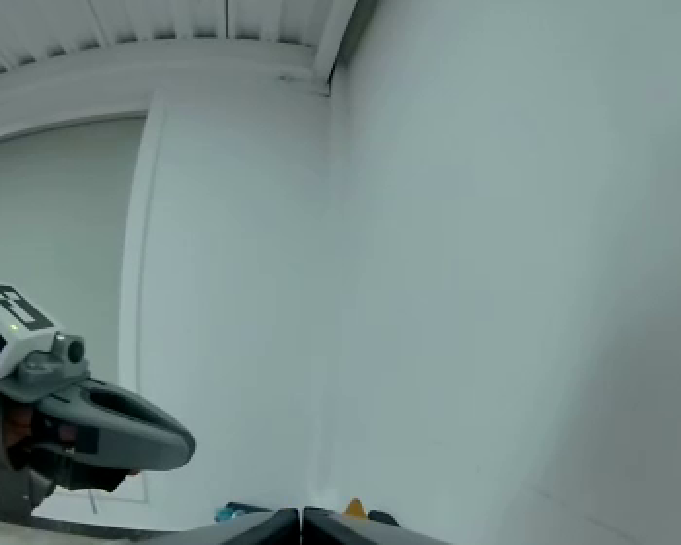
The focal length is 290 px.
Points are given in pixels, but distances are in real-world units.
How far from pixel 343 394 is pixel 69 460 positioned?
3.790 ft

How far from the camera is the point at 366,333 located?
107.5 cm

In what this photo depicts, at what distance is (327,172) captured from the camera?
1721mm

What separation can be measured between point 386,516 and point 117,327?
5.068 feet

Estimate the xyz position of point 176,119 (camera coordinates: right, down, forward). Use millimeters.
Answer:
(-911, -946, 1571)

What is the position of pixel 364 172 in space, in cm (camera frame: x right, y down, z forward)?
(10.8, -43.9, 132.6)

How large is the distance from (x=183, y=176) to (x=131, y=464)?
1671 millimetres

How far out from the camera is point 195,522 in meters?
1.016

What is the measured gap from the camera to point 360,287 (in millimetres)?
1190

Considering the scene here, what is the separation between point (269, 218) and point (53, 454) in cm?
150.6

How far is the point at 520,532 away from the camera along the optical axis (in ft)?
1.077

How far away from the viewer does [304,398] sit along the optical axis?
1355 millimetres

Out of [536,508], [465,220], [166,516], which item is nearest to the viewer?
[536,508]

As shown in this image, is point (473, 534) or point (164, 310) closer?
point (473, 534)

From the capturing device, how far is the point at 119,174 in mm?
1507

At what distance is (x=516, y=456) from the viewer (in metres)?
0.402

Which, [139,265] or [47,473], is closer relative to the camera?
[47,473]

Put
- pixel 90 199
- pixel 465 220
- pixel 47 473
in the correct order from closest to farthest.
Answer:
pixel 47 473, pixel 465 220, pixel 90 199

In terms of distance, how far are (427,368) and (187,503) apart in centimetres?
137.4

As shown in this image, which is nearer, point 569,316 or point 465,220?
point 569,316

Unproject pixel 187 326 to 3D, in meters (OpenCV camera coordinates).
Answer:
(-0.742, 0.232, 1.300)

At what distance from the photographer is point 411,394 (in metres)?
0.740

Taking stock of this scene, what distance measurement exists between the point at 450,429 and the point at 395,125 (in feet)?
3.325
